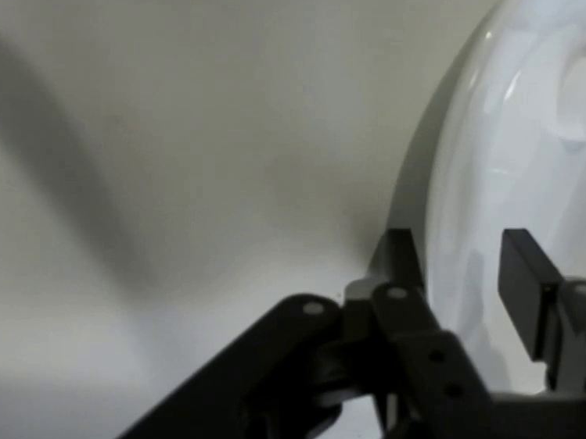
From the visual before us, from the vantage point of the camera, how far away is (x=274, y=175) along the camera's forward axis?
0.456 feet

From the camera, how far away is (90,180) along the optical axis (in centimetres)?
11.7

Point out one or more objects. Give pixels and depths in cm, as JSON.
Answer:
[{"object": "plate", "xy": [517, 112], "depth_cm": 17.6}]

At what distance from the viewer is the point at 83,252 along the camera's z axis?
4.76 inches

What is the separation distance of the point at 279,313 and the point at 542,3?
11.9 centimetres

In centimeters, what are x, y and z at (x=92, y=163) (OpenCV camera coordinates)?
(-3.8, -1.1, 11.6)

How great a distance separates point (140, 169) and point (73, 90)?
2.0cm

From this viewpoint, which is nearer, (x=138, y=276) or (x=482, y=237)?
(x=138, y=276)

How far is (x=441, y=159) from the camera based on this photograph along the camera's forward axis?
16.0cm

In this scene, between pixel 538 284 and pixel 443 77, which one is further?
pixel 443 77

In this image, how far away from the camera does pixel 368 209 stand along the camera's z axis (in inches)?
6.28

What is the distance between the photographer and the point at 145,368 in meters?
0.138

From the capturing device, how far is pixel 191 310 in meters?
0.140

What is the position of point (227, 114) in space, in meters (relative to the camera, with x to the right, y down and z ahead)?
(-0.014, -0.023, 0.127)

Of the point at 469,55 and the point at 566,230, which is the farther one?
the point at 566,230

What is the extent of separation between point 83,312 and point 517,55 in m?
0.135

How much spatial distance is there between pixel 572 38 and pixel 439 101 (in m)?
0.056

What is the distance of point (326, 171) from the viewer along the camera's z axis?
14.7 cm
